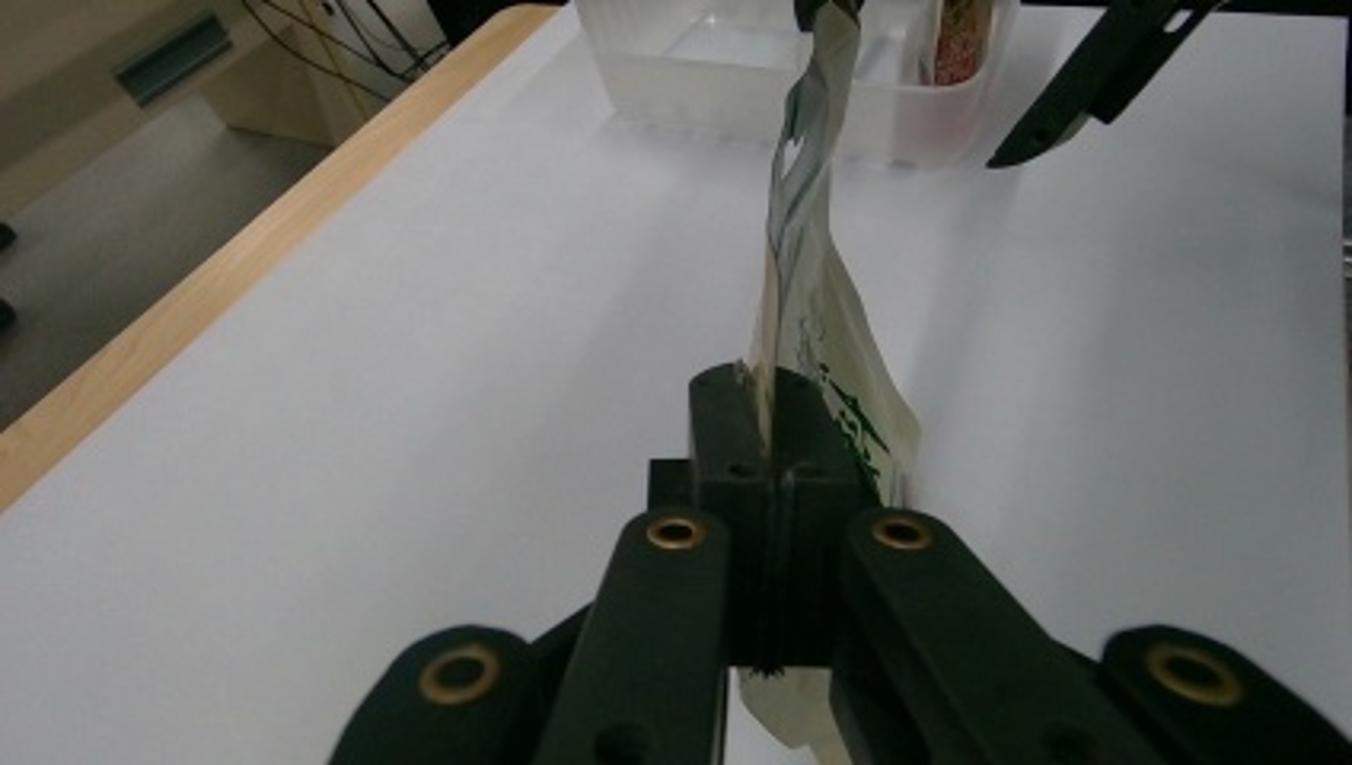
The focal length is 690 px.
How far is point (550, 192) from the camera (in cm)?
39.7
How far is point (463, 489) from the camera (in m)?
0.28
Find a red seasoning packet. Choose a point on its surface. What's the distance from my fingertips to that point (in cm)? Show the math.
Where the fingertips would meet: pixel (735, 428), depth ≈ 11.4 cm
Red seasoning packet: pixel (955, 55), depth ≈ 33.4 cm
Ahead = object depth - fingertip depth = 33.4 - 11.4 = 22.0 cm
Right of the fingertips ≈ 12.5 cm
Down from the fingertips ≈ -16.6 cm
Distance = √(ahead² + right² + down²) = √(22.0² + 12.5² + (-16.6)²) = 30.3 cm
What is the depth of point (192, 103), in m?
1.91
